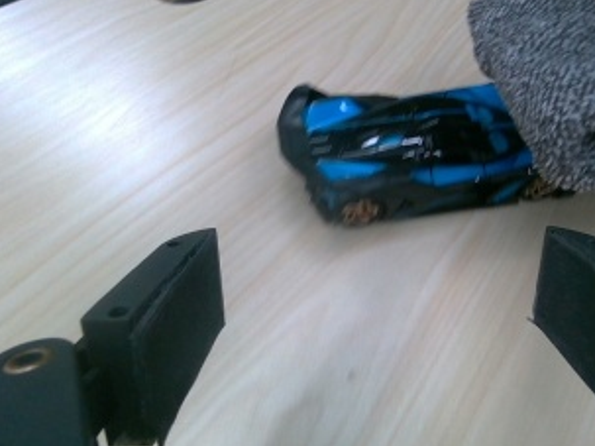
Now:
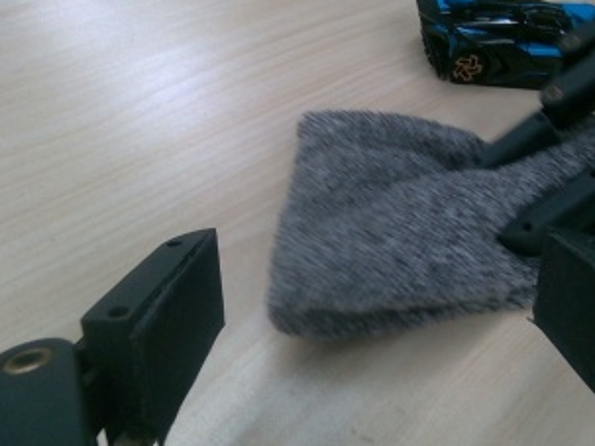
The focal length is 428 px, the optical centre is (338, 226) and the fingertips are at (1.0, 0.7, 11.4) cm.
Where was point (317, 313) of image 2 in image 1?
out of view
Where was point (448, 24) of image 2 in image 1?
[321, 172]
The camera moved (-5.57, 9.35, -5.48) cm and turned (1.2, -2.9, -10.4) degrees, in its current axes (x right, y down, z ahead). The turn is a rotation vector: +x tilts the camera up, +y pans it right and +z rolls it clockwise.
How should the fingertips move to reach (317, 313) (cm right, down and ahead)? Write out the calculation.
Same point in image 1: out of view, so can't triangulate
Estimated depth ≈ 12.5 cm
Right of the camera = (x − centre x) × depth / focal length = (317 − 338) × 12.5 / 428 = -0.6 cm
Down from the camera = (y − centre y) × depth / focal length = (313 − 226) × 12.5 / 428 = 2.5 cm
From the fingertips = (right, down, depth) − fingertips = (-0.6, 2.5, 12.5) − (1.0, 0.7, 11.4) = (-1.6, 1.8, 1.1) cm
Between the fingers? no
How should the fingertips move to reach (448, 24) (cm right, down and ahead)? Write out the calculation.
Same point in image 1: (321, 172)
Lens distortion: small
Without the rotation = (321, 172) rotated by (-1.2, 2.9, 10.4) degrees = (352, 181)
Parallax in y = 181 − 24 = 157 px
Pixels from centre = 181 − 226 = -45 px
Depth = (focal length × move down − pixels from centre × move ahead) / parallax = (428 × 9.35 − (-45) × (-5.48)) / 157 = (4001.8 − 246.6) / 157 = 3755.2 / 157 = 23.9 cm
Right of the camera = (x − centre x) × depth / focal length = (448 − 338) × 23.9 / 428 = 6.1 cm
Down from the camera = (y − centre y) × depth / focal length = (24 − 226) × 23.9 / 428 = -11.3 cm
From the fingertips = (right, down, depth) − fingertips = (6.1, -11.3, 23.9) − (1.0, 0.7, 11.4) = (5.1, -12.0, 12.5) cm
Between the fingers? no
